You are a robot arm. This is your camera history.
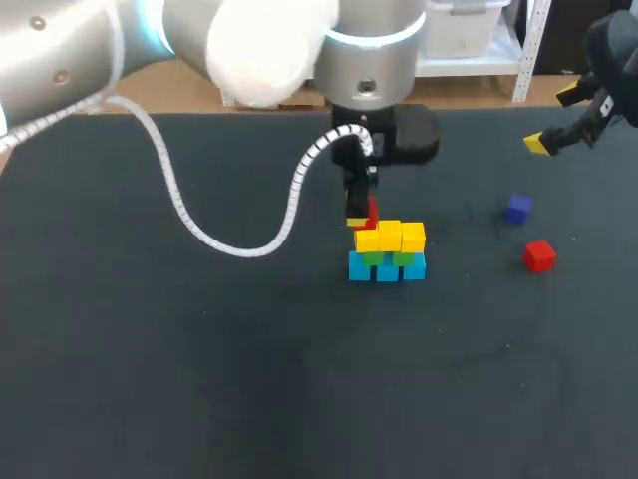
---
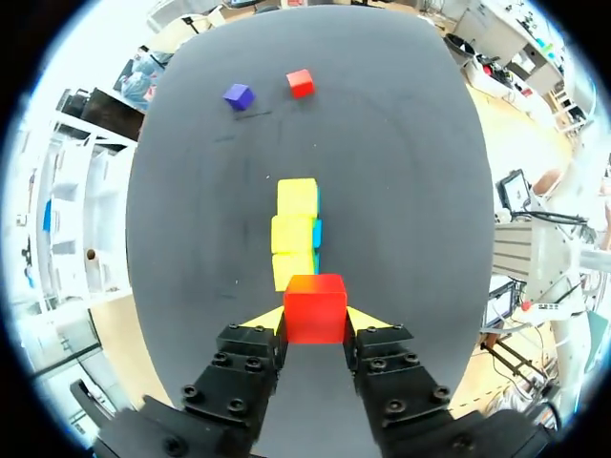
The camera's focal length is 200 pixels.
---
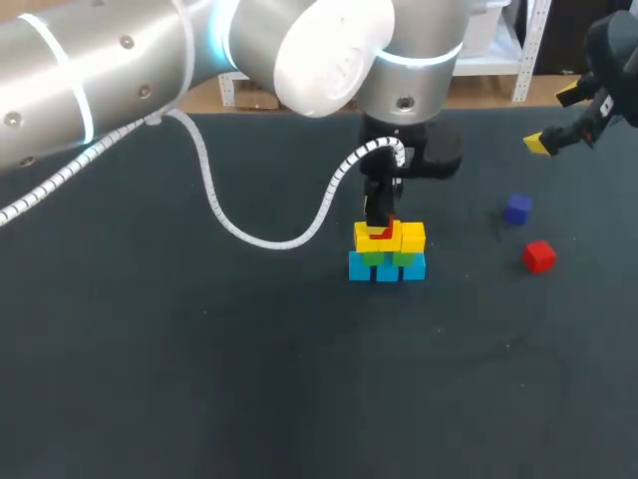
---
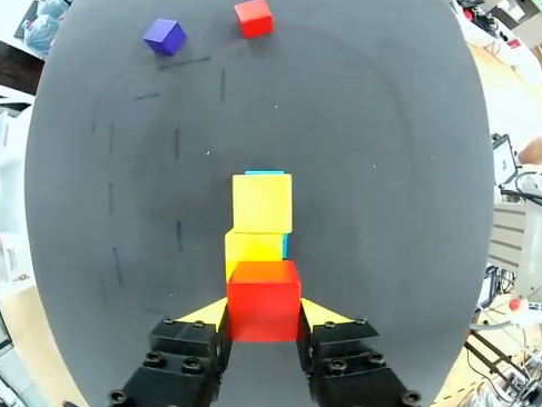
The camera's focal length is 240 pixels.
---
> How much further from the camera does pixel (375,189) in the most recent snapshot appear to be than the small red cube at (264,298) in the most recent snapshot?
about 112 mm
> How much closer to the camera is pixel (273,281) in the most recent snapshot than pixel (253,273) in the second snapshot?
163 mm
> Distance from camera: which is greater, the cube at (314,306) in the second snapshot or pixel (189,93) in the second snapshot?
pixel (189,93) in the second snapshot
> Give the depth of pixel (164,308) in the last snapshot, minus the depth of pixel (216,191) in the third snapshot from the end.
-46 mm
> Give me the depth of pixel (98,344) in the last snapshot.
about 220 mm
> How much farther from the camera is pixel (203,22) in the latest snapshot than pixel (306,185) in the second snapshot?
40 mm
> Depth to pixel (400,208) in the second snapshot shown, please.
about 241 mm
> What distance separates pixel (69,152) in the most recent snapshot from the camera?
about 210 mm
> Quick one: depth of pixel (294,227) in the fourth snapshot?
about 209 mm
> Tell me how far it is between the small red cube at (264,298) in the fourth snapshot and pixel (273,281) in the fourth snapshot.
about 8 mm
